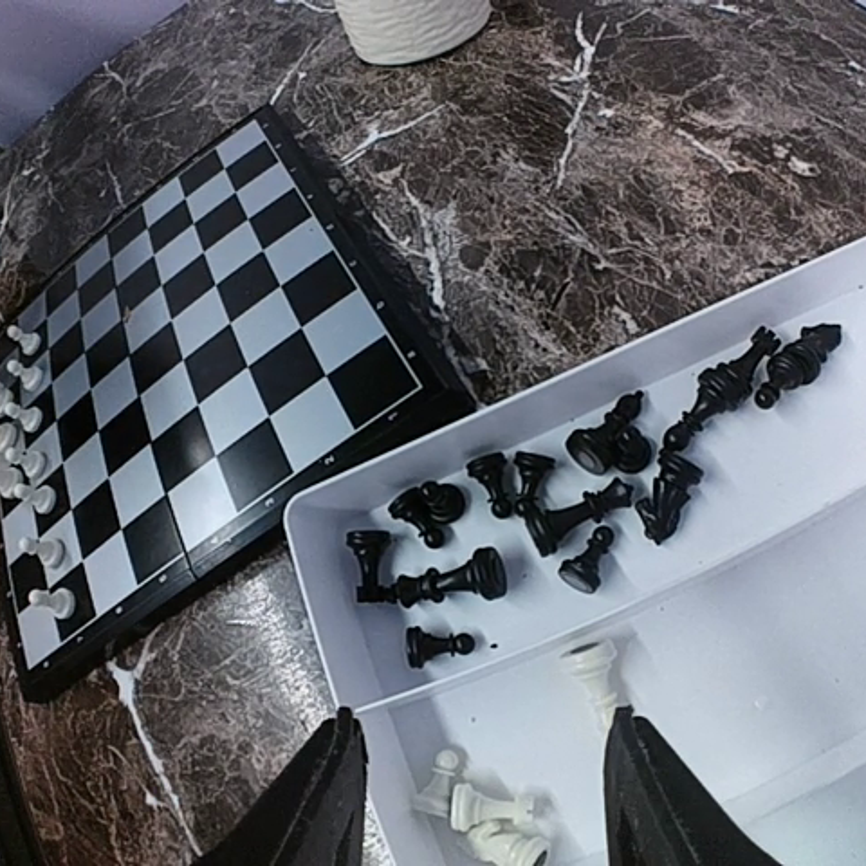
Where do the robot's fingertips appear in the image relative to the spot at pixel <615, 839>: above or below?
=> In the image, the robot's fingertips are above the spot at pixel <615, 839>.
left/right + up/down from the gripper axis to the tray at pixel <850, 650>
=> The gripper should go 130 millimetres to the right and 61 millimetres down.
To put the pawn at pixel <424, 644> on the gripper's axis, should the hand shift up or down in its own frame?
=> It's down.
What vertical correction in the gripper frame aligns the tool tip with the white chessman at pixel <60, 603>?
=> Shift 94 millimetres down.
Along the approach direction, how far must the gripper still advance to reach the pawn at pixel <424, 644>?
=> 98 millimetres.
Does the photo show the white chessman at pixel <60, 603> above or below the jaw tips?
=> In the photo, the white chessman at pixel <60, 603> is above the jaw tips.
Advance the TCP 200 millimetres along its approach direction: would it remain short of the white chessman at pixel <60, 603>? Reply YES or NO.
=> NO
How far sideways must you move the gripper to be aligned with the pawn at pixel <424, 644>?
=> Should be 22 millimetres to the left.
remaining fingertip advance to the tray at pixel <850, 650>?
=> About 72 millimetres.
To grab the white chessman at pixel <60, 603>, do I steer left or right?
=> Easy: left.
